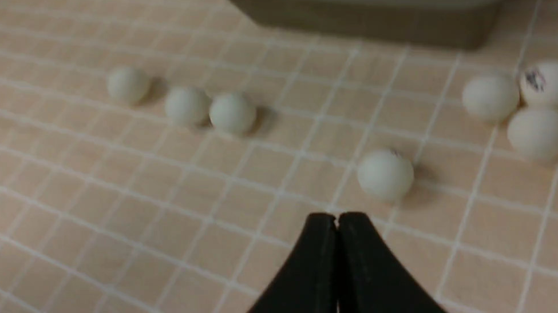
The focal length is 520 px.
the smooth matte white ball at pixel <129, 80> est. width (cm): 4
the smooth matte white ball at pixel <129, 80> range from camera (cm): 51
